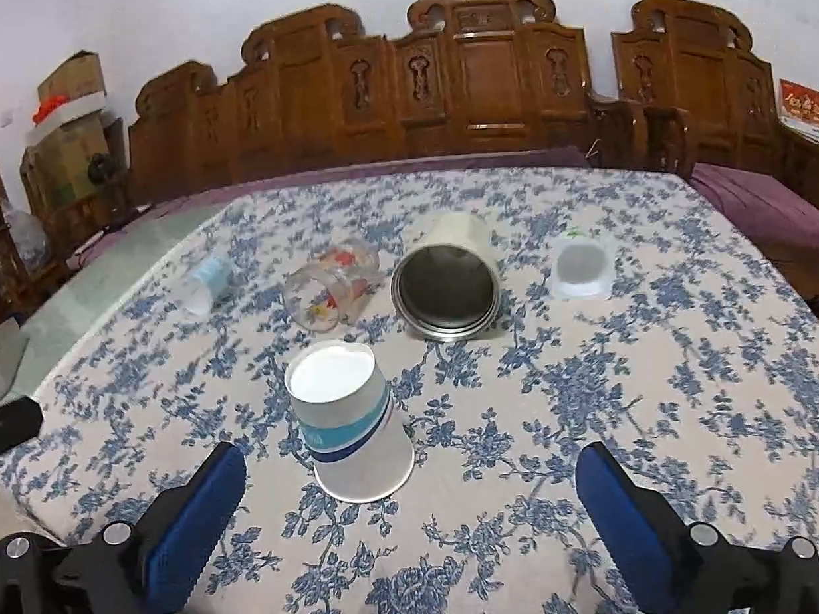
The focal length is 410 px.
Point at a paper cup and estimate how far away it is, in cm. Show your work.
Location: (359, 444)
Opposite edges: (303, 437), (395, 404)
Span in the image = √((395 − 303)² + (437 − 404)²) = 98 px
True span ≈ 5.6 cm
Depth = focal length × true span ÷ span in the image = 410 × 5.6 ÷ 98 = 23.4 cm
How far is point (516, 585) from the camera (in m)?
0.188
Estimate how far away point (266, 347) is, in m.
0.393
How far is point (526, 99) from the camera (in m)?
1.211
